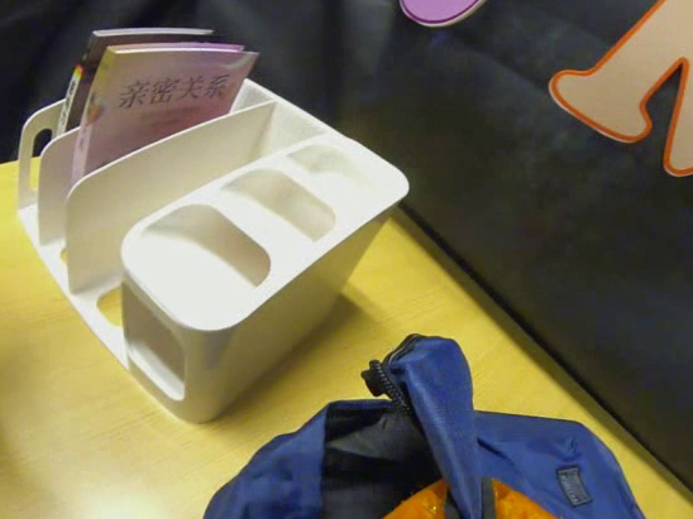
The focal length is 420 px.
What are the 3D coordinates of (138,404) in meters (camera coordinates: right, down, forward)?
(-0.191, 0.126, 0.296)

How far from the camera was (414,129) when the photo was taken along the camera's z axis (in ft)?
1.842

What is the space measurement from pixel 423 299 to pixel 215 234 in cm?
33.2

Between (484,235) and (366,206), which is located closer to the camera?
(366,206)

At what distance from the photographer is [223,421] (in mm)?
318

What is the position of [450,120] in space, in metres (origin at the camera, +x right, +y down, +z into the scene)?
(0.125, -0.214, 0.500)

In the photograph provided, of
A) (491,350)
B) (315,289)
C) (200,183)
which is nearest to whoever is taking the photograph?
(315,289)

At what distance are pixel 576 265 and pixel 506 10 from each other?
0.377 m

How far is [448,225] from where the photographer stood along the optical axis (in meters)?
0.579

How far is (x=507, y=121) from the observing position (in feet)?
1.430

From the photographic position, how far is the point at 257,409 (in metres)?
0.340

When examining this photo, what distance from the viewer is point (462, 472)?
0.106m

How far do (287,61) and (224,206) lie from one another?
0.563 metres

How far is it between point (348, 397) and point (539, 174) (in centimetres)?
36.0

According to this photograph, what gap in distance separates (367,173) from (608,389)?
0.461 m

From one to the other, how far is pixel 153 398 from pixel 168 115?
0.275 m

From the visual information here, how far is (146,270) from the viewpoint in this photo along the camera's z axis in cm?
22.2

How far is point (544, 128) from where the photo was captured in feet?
1.328

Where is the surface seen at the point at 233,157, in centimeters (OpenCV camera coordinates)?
(-13.1, -12.7, 42.4)

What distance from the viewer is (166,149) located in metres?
0.325

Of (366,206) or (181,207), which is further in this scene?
(366,206)

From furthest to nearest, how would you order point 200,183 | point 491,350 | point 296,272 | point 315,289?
point 491,350, point 200,183, point 315,289, point 296,272

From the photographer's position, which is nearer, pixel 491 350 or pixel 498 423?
pixel 498 423
